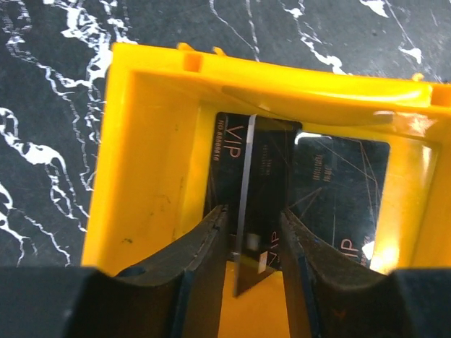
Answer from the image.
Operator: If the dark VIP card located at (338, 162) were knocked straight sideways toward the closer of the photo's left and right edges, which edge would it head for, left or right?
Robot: Right
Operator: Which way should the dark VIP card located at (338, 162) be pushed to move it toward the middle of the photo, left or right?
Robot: Left
